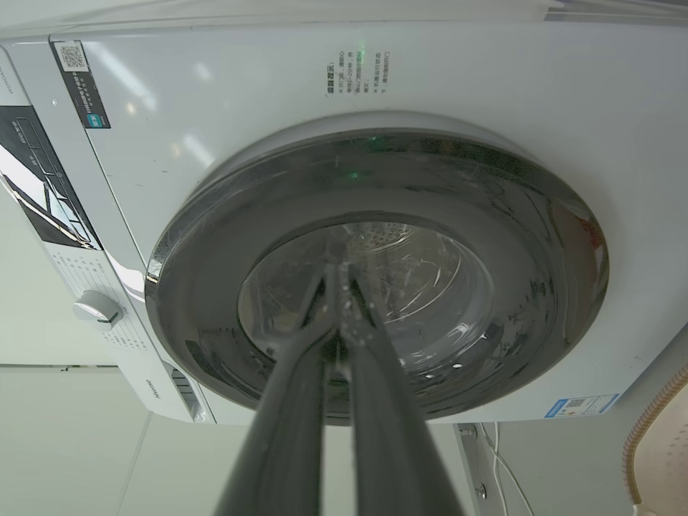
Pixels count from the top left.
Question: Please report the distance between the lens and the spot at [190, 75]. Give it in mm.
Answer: About 262 millimeters from the camera.

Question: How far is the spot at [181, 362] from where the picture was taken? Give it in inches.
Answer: The depth is 17.0 inches.

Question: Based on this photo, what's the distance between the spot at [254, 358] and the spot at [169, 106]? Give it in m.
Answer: The distance is about 0.327 meters.

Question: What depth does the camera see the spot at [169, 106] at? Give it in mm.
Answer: The spot at [169, 106] sits about 276 millimeters away.

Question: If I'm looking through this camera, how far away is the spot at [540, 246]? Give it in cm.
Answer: I'd estimate 33.1 centimeters.

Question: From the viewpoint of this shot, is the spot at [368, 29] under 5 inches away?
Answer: No

